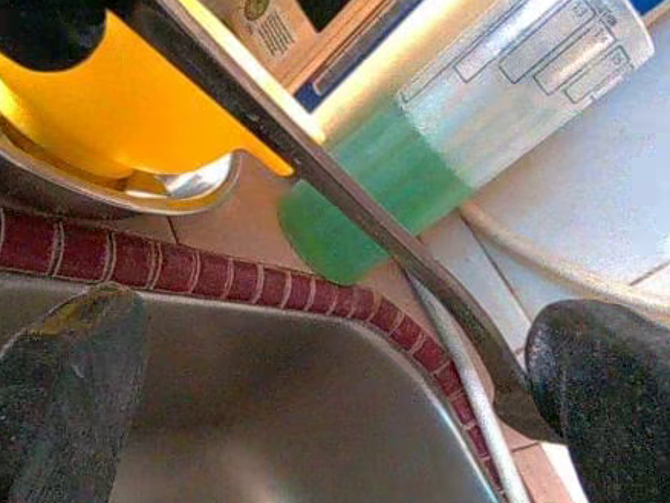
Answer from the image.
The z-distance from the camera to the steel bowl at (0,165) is 6.0 inches.
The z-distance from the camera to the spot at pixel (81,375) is 2.8 inches.
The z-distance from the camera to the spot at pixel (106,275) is 7.9 inches.
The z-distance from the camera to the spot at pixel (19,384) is 2.5 inches.
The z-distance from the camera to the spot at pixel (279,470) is 14.6 inches.
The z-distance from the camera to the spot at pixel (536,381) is 3.9 inches.
